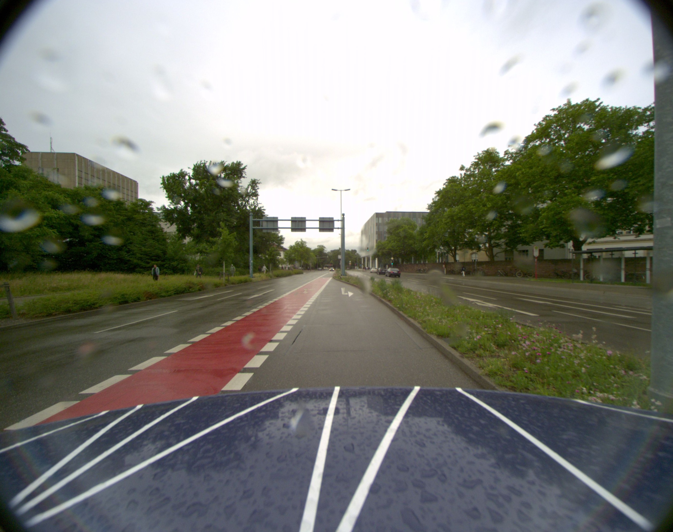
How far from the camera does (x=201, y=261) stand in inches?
1799

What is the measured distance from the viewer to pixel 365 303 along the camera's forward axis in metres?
10.5

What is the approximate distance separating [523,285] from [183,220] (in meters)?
40.0

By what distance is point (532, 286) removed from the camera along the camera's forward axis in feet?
61.6

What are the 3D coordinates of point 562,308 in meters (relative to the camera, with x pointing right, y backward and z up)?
(9.10, -9.57, -1.63)

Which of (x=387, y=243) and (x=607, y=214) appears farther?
(x=387, y=243)

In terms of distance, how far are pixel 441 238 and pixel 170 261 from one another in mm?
38913

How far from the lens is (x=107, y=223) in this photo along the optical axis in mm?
25459

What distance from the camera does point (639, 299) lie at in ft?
39.4

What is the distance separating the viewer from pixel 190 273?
2829 centimetres

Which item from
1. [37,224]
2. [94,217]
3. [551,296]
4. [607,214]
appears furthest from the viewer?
[94,217]

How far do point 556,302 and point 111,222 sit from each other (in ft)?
136

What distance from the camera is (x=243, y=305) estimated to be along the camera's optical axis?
10893 millimetres

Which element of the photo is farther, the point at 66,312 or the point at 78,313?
the point at 78,313

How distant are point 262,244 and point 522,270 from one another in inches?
1772

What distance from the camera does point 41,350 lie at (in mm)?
5388

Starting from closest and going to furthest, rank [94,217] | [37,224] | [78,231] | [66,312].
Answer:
[37,224] → [66,312] → [78,231] → [94,217]

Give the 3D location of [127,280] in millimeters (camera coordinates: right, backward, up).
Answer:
(-16738, -18782, -918)

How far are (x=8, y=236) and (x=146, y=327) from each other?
503cm

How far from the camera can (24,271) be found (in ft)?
67.1

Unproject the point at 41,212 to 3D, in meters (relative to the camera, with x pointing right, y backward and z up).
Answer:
(-9.33, -7.45, 1.77)

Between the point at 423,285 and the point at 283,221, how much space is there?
16887mm

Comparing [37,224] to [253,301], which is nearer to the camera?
[37,224]
